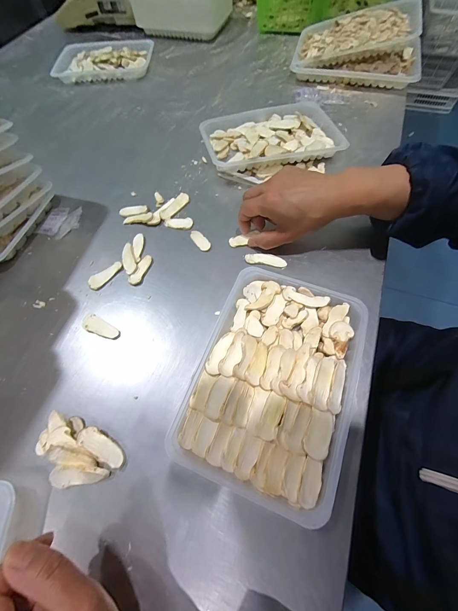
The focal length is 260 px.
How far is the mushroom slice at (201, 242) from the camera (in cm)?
38.7
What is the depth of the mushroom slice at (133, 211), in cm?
42.1
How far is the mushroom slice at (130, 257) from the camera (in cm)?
37.7
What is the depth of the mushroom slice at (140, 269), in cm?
36.9
